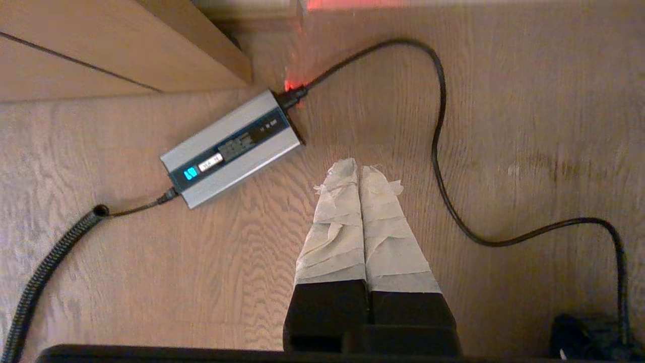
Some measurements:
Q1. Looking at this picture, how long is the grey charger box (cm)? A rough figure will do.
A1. 22cm end to end.

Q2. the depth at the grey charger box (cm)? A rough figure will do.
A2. Roughly 54cm.

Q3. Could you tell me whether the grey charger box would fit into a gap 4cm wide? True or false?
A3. false

